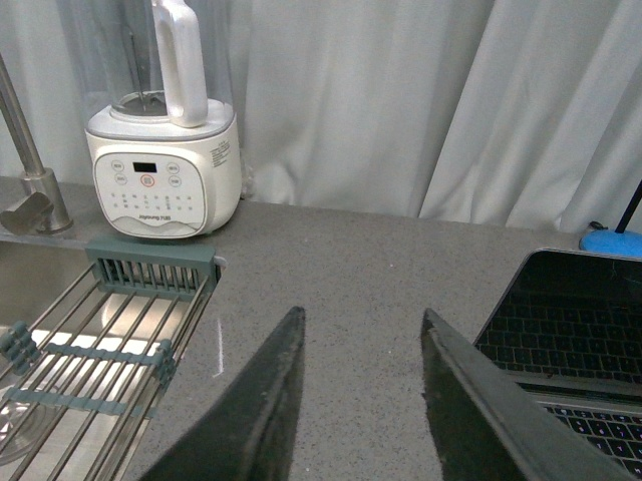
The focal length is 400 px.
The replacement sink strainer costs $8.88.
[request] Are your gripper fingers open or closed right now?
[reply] Open
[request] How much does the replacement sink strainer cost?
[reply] $8.88
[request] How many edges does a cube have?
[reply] 12 edges
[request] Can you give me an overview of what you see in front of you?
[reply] I see a grey countertop with a white kitchen appliance with a clear top at the back left, near a sink with a metal-barred rack over it. On the right is a black item with a grid pattern, with something blue behind it. A pale curtain or sheet hangs along the back.
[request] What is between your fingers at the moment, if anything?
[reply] Nothing
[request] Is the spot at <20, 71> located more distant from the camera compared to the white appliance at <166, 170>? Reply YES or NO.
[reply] YES.
